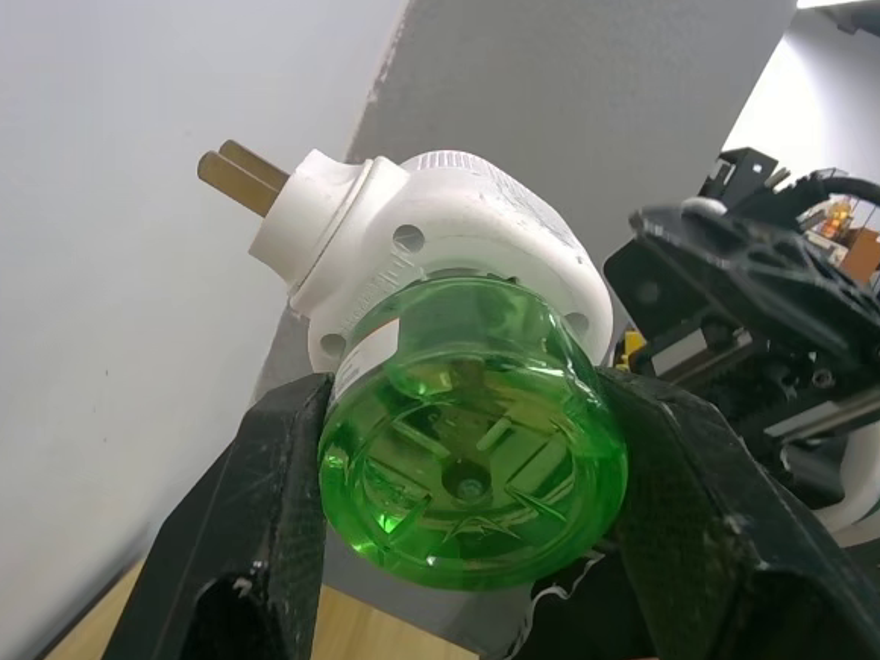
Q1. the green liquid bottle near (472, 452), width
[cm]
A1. 3.9 cm

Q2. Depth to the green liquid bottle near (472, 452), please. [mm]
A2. 83 mm

